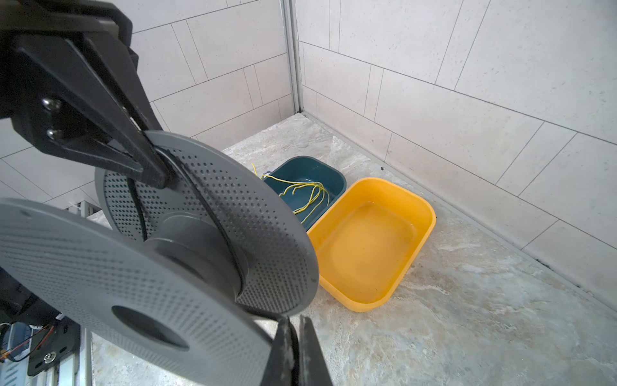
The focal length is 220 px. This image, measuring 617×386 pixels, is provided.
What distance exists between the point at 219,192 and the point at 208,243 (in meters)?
0.04

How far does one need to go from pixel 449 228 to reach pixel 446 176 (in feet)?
0.37

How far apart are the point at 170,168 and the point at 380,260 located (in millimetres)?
383

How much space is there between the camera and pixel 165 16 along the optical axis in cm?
51.3

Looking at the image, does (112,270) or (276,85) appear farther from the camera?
(276,85)

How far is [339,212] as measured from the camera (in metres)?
0.45

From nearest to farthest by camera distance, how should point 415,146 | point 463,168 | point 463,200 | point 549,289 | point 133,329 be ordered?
point 133,329 < point 549,289 < point 463,168 < point 463,200 < point 415,146

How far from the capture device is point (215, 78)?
2.094 feet

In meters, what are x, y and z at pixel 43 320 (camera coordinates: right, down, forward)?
(-0.452, 0.185, 0.384)

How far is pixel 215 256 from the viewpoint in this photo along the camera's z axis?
14.6 centimetres

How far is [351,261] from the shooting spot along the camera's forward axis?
1.370 ft

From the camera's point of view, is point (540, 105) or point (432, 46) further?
point (432, 46)

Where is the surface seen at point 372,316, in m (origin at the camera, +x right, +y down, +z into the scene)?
(0.126, 0.169, 0.361)

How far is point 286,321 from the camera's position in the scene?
91mm

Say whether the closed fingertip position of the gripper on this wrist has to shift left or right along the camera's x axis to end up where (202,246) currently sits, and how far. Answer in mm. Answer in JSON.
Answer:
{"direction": "left", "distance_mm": 60}

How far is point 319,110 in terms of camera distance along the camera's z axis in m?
0.75

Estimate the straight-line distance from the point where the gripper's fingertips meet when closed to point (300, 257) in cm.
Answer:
5.2

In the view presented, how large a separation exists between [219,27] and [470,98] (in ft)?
2.01

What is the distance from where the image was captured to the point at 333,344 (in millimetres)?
342

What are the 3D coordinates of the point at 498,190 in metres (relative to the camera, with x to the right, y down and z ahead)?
(0.381, -0.031, 0.409)

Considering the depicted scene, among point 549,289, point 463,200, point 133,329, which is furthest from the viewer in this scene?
point 463,200

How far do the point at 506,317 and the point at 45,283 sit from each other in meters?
0.53

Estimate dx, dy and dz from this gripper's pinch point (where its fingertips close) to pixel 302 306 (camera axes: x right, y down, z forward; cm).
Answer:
(0.5, 2.0, 7.2)

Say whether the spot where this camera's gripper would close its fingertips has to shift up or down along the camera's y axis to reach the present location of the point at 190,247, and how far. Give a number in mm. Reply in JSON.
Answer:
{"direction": "up", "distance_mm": 27}

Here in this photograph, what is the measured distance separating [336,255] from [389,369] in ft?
0.60

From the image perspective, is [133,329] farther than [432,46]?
No

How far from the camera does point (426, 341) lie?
1.089 ft
